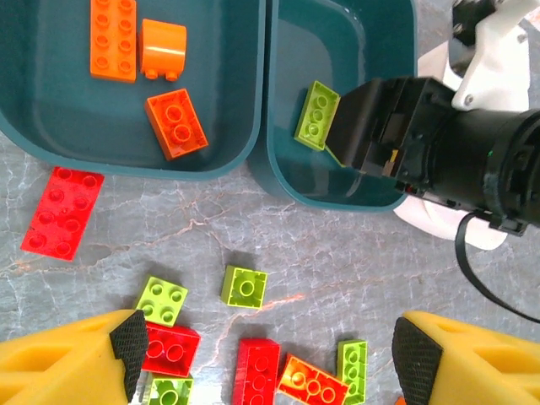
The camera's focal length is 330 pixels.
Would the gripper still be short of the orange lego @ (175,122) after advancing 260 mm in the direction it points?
no
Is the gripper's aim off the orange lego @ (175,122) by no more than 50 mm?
no
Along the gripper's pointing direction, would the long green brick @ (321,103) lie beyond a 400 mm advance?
no
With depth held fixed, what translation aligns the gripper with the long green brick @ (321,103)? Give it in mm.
right: 52 mm / up: 16 mm
